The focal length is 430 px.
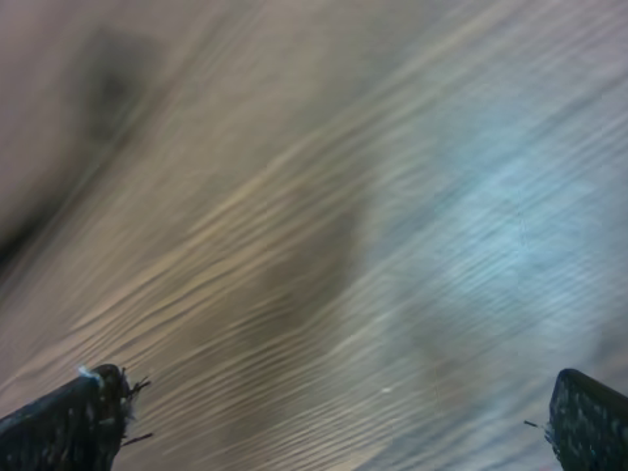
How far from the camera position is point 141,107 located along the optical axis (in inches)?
12.76

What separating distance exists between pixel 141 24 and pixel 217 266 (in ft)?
0.677

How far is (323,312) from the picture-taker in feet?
0.745

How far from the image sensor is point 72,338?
13.38 inches

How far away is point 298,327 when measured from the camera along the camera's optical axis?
23.4 cm

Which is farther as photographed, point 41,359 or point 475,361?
point 41,359

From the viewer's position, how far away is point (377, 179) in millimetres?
218

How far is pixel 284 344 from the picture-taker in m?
0.238

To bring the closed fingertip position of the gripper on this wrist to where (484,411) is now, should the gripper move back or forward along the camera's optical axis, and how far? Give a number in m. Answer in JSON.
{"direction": "forward", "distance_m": 0.086}

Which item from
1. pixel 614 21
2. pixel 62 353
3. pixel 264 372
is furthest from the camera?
pixel 62 353

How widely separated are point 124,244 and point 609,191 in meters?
0.300

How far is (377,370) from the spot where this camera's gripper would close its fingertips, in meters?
0.121

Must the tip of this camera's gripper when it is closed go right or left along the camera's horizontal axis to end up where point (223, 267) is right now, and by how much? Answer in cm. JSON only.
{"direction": "left", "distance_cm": 6.3}

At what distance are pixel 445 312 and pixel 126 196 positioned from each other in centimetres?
24.6

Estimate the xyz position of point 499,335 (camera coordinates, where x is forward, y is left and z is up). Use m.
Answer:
(0.180, -0.081, -0.044)

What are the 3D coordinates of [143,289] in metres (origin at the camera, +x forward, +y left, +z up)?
(0.303, 0.117, -0.037)

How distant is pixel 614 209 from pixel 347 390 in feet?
0.484

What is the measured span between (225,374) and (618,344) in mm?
203

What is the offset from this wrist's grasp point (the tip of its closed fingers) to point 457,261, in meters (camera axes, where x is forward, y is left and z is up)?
(0.098, -0.059, 0.023)

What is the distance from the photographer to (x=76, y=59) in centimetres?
37.7

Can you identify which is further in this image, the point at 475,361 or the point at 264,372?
the point at 264,372

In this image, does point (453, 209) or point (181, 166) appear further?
point (181, 166)

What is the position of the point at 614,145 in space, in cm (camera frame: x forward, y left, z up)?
(16.4, -12.3, 3.7)

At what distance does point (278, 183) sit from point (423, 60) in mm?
104

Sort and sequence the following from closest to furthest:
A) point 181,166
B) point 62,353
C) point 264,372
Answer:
point 264,372 → point 181,166 → point 62,353

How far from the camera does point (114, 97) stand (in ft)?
1.128

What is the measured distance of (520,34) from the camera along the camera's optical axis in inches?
7.38
